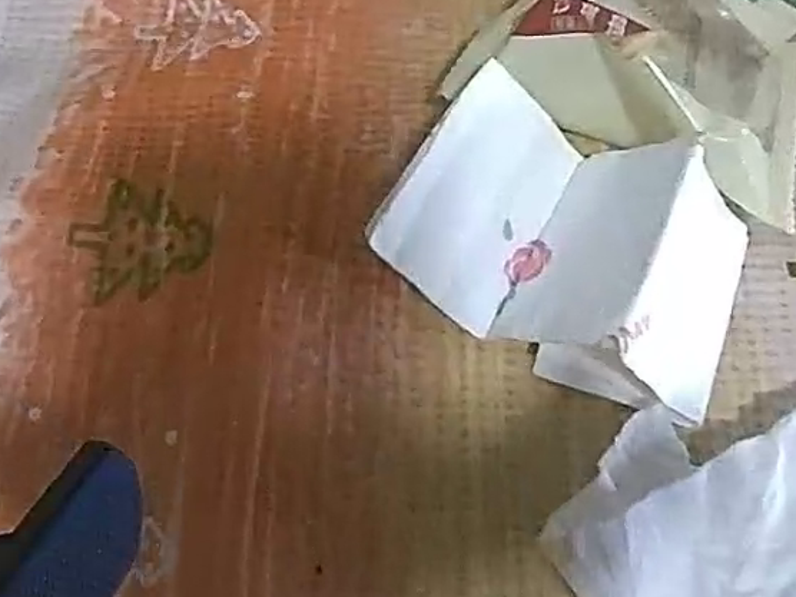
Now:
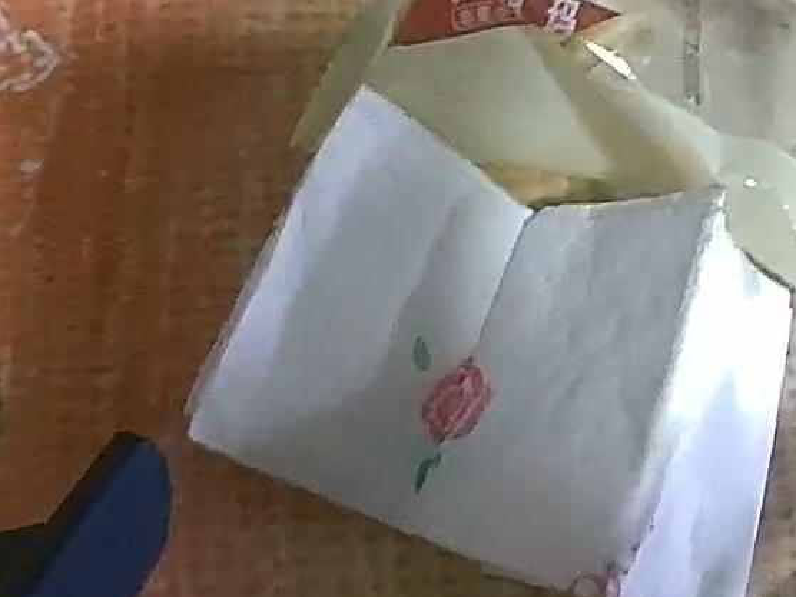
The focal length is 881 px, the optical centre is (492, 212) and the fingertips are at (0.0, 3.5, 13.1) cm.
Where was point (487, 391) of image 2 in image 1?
[546, 259]
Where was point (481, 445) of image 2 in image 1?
[541, 287]
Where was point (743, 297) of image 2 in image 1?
[713, 213]
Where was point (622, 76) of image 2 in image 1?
[649, 67]
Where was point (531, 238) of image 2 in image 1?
[582, 171]
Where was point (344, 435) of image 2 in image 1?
[454, 274]
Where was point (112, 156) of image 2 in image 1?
[300, 97]
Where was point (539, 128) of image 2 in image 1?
[593, 105]
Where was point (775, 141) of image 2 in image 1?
[741, 122]
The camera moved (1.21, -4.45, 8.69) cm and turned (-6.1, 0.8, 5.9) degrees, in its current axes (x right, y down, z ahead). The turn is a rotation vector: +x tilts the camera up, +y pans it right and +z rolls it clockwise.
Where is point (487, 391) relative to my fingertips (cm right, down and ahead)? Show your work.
Match in image 1: (546, 259)
Lens distortion: small
With the camera's turn undone = (546, 259) rotated by (6.1, -0.8, -5.9) degrees = (533, 160)
Parallax in y = 160 - 391 = -231 px
Pixels from centre = 160 - 212 = -52 px
Depth = (focal length * move down - pixels from centre * move ahead) / parallax = (881 * (-4.45) - (-52) * 8.69) / (-231) = (-3920.45 - (-451.88)) / (-231) = -3468.57 / (-231) = 15.0 cm
Right of the camera = (x - centre x) * depth / focal length = (487 - 492) * 15.0 / 881 = -0.1 cm
Down from the camera = (y - centre y) * depth / focal length = (391 - 212) * 15.0 / 881 = 3.0 cm
From the fingertips = (right, down, depth) - fingertips = (-0.1, 3.0, 15.0) - (0.0, 3.5, 13.1) = (-0.1, -0.5, 1.9) cm
Between the fingers? no
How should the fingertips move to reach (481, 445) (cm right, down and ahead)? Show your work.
Match in image 1: (541, 287)
Lens distortion: small
With the camera's turn undone = (541, 287) rotated by (6.1, -0.8, -5.9) degrees = (531, 188)
Parallax in y = 188 - 445 = -257 px
Pixels from centre = 188 - 212 = -24 px
Depth = (focal length * move down - pixels from centre * move ahead) / parallax = (881 * (-4.45) - (-24) * 8.69) / (-257) = (-3920.45 - (-208.56)) / (-257) = -3711.89 / (-257) = 14.4 cm
Right of the camera = (x - centre x) * depth / focal length = (481 - 492) * 14.4 / 881 = -0.2 cm
Down from the camera = (y - centre y) * depth / focal length = (445 - 212) * 14.4 / 881 = 3.8 cm
From the fingertips = (right, down, depth) - fingertips = (-0.2, 3.8, 14.4) - (0.0, 3.5, 13.1) = (-0.2, 0.3, 1.3) cm
Between the fingers? maybe
